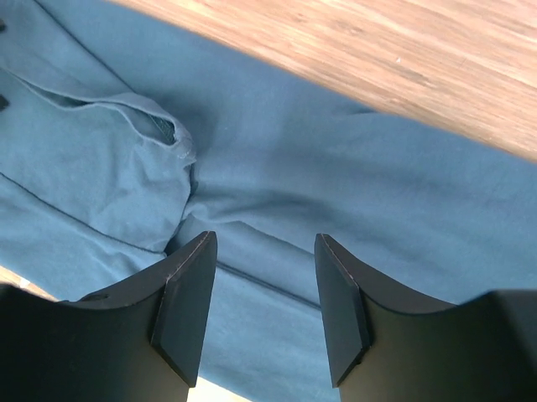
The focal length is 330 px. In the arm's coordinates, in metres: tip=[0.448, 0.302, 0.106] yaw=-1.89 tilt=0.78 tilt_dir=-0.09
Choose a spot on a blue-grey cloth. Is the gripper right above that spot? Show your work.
Blue-grey cloth: at (435, 207)
Going straight down, the gripper lands at: (290, 213)
Gap right in the picture ≈ 0.092 m
Gap up in the picture ≈ 0.007 m
Picture right, in the arm's axes = (cos(yaw), sin(yaw)) = (cos(-1.89), sin(-1.89)) = (-0.314, -0.949)
Picture up, in the arm's axes = (-sin(yaw), cos(yaw)) = (0.949, -0.314)
Move = gap right × picture right + gap up × picture up = 0.092 × (-0.314, -0.949) + 0.007 × (0.949, -0.314) = (-0.022, -0.090) m
Target = tip + move = (0.448, 0.302) + (-0.022, -0.090) = (0.426, 0.212) m
Distance to move = √((-0.022)² + (-0.090)²) = 0.093 m
Lined up (within 0.02 m)? 0.093 ≥ 0.02, so no
